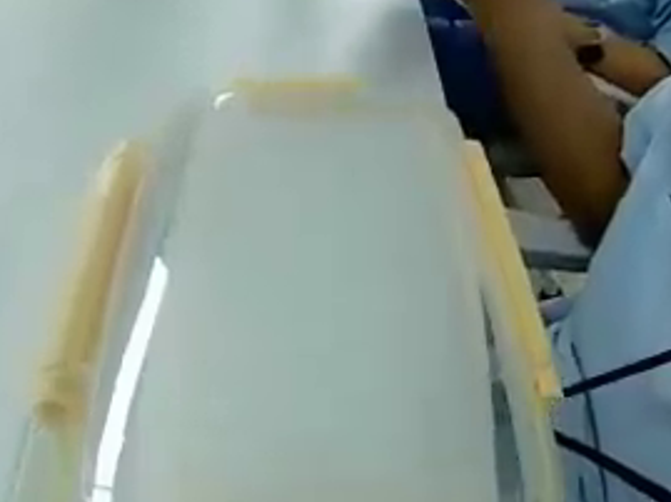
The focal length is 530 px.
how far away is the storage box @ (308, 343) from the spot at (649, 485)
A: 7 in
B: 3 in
A: 7 in
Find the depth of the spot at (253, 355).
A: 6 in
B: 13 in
A: 6 in
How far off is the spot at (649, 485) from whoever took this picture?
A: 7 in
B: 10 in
A: 7 in
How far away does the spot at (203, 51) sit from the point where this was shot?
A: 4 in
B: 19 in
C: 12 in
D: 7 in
C: 12 in
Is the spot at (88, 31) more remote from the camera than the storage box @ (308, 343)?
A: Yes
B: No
A: Yes
